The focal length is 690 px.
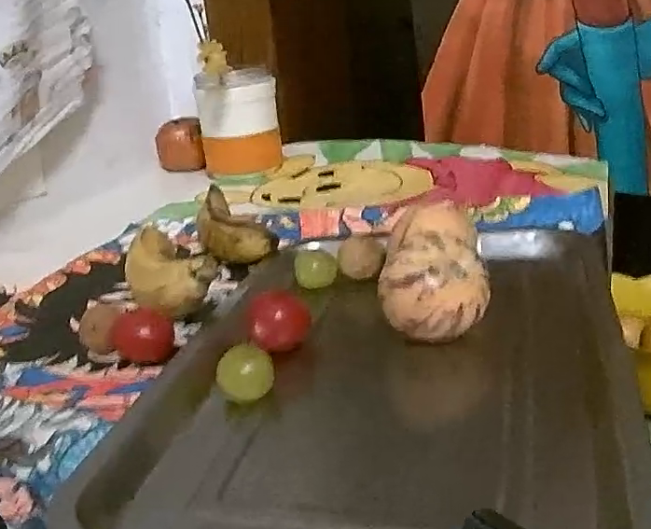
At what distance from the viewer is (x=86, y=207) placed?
0.65 metres

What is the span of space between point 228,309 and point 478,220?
184 millimetres

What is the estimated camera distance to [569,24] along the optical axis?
80.8 cm

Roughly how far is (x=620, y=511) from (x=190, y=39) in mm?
712

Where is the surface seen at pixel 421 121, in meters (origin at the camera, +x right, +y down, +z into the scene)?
(0.132, -0.195, 0.935)

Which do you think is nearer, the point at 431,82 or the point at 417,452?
the point at 417,452

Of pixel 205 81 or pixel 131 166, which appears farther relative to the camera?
pixel 131 166

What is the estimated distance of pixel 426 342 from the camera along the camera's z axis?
0.34 m

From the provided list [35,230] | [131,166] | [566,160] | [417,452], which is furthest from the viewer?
[131,166]

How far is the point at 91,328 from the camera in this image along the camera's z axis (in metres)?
0.35

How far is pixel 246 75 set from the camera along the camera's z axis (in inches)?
26.47

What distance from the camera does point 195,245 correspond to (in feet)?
1.70

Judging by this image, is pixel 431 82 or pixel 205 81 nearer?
pixel 205 81

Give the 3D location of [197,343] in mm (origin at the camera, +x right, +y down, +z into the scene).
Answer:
(-62, 38, 335)

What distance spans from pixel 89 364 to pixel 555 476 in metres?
0.24

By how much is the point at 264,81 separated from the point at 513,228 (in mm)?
335

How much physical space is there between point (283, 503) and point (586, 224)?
0.923 ft

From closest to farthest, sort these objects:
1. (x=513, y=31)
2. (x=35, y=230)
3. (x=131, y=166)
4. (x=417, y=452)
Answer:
(x=417, y=452), (x=35, y=230), (x=131, y=166), (x=513, y=31)

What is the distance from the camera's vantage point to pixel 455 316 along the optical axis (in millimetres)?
315

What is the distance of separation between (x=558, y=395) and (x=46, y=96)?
0.51 metres

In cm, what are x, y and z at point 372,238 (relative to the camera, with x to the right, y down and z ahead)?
(3.0, -1.7, 45.1)

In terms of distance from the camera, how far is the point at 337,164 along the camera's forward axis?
2.255ft

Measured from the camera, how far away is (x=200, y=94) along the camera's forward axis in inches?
26.23
